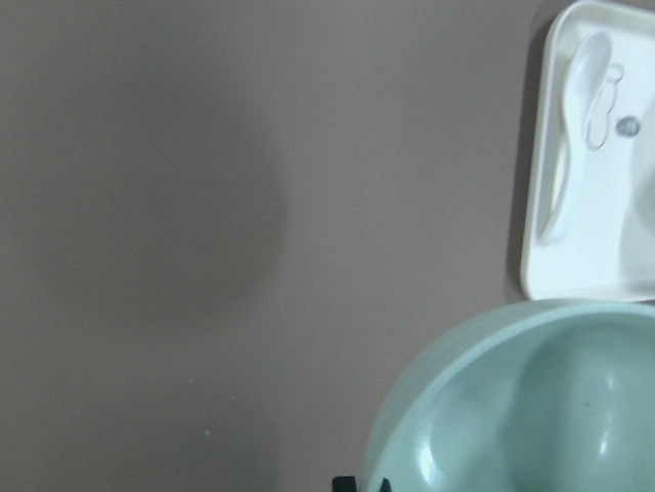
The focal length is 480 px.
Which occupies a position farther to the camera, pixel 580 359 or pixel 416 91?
pixel 416 91

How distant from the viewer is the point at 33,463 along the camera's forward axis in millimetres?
249

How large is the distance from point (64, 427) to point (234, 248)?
0.130 meters

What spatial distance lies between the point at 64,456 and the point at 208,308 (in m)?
0.108

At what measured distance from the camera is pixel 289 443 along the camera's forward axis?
0.307 metres

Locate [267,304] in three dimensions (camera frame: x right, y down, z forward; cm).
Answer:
(-3.6, 3.4, 28.6)

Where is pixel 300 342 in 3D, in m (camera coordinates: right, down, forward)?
(-0.017, 0.059, 0.298)

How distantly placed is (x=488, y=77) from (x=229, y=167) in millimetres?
185

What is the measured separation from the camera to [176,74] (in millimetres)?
246

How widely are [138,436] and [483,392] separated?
191mm

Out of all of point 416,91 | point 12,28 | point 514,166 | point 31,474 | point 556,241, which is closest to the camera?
point 12,28

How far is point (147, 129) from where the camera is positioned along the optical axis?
0.245 m

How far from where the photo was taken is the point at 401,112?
0.981ft

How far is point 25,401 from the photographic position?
0.243m

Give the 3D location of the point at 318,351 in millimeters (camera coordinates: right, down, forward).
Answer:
(-6, 65, 304)

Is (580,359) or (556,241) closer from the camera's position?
(580,359)

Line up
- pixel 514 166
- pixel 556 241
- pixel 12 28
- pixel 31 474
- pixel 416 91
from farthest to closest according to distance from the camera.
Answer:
1. pixel 556 241
2. pixel 514 166
3. pixel 416 91
4. pixel 31 474
5. pixel 12 28

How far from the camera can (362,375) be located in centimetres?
32.0

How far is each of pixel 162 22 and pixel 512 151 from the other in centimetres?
24.0

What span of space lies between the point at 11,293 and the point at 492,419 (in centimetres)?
23.2

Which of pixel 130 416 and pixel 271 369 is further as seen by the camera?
pixel 271 369

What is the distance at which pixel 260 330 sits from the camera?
0.287 metres

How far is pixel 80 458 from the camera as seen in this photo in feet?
0.847
